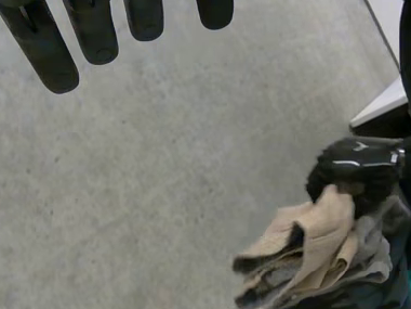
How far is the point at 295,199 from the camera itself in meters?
1.231

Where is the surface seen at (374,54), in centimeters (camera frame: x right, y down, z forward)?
(92.0, -53.9, 230.2)

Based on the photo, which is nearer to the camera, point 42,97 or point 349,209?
point 349,209

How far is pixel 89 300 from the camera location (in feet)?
2.256

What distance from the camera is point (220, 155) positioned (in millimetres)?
1063

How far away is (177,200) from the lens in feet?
2.978

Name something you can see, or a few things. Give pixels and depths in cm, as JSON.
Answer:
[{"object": "beige cloth", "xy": [313, 243], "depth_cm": 47.0}, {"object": "grey floor", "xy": [43, 250], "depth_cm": 67.0}]

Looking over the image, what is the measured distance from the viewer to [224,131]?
1.112 meters

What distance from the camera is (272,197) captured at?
115.4cm

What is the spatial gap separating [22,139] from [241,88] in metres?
0.685

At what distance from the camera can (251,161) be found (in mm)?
1146

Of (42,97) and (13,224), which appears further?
(42,97)

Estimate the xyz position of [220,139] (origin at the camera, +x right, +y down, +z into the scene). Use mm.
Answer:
(41, -37, 1091)

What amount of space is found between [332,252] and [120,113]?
1.816 ft

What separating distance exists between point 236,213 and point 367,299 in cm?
54.3

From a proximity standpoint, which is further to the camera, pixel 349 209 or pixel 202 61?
pixel 202 61

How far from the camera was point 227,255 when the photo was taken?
94.9cm

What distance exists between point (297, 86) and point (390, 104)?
427 mm
